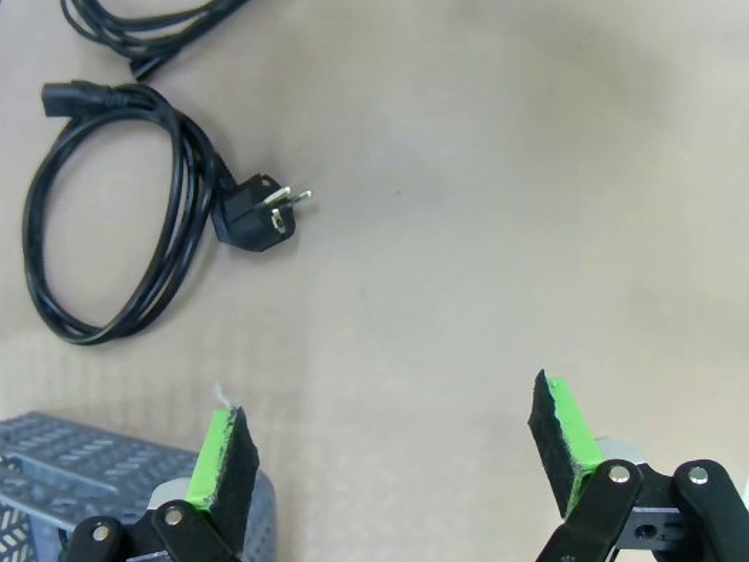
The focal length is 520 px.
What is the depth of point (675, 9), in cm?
26.8
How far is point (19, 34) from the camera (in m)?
0.285
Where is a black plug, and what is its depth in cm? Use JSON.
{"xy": [255, 214], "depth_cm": 25.2}
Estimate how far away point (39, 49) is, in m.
0.285
